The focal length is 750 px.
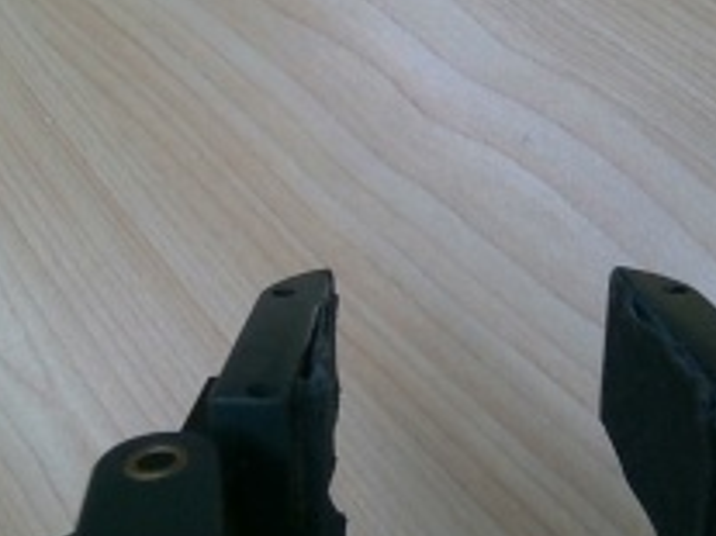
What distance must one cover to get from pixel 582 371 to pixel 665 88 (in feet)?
0.24

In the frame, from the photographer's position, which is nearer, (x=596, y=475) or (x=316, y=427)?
(x=316, y=427)

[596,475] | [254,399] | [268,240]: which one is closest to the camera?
[254,399]

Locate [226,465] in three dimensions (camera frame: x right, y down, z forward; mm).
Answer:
(-13, 19, 73)

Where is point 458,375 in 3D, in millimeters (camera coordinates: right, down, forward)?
(21, 23, 158)

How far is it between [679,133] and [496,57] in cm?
4.7

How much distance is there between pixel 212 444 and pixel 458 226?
10.8cm

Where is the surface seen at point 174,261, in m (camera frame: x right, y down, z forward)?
(-0.042, -0.002, 0.177)

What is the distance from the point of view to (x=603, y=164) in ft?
0.56

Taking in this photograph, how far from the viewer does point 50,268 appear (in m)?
0.18

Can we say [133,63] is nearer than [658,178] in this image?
No

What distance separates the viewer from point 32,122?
0.644 ft

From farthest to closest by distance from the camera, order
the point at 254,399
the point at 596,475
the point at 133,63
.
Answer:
the point at 133,63 > the point at 596,475 > the point at 254,399

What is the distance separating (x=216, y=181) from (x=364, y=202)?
37mm

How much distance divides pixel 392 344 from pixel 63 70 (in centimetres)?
11.4

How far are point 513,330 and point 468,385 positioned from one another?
0.051 feet

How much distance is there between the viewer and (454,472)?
0.15 m

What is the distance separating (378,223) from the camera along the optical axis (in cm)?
17.3

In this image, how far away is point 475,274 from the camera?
0.542 ft

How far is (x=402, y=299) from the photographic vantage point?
0.17m

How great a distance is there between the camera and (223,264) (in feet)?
0.57

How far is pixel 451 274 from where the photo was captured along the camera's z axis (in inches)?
6.54

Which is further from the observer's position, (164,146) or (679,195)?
(164,146)
